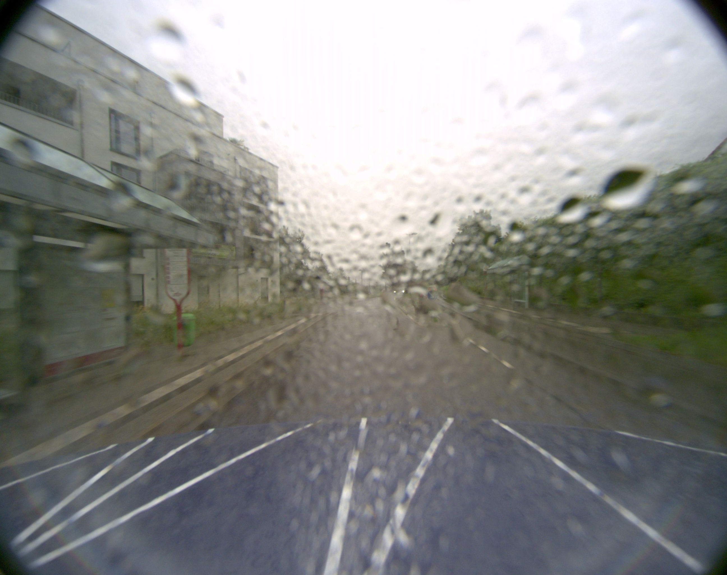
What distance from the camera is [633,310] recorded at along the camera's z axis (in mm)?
9421

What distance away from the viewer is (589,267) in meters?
13.5

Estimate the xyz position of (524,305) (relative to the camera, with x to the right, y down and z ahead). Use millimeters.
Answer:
(10286, 991, 16403)

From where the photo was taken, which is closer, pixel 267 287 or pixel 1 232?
pixel 1 232

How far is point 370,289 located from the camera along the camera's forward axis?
78972mm

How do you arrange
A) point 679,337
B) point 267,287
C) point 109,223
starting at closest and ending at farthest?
1. point 109,223
2. point 679,337
3. point 267,287

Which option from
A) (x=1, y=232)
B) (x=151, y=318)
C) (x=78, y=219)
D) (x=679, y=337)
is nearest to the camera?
(x=78, y=219)

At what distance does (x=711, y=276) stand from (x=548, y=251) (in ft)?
32.2

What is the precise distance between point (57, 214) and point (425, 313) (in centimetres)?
1246

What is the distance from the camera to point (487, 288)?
25.7 metres

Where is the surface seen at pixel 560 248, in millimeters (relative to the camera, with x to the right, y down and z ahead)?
(12048, -2556, 15741)

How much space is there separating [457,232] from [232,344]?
62.0 m

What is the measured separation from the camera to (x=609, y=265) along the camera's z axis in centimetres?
1238

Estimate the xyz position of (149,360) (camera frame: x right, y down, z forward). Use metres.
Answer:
(-5.22, 1.70, 6.18)

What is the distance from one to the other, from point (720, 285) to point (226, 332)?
15.8 m

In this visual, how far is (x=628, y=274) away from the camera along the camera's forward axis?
1126 centimetres

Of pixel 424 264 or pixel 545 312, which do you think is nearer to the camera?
pixel 424 264

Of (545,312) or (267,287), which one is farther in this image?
(267,287)

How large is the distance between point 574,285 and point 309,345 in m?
13.4

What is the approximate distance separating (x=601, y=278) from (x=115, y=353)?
49.1 ft

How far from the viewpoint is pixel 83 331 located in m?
3.85

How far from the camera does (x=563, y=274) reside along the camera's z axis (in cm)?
1577

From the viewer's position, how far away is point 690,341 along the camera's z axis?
6.00 m
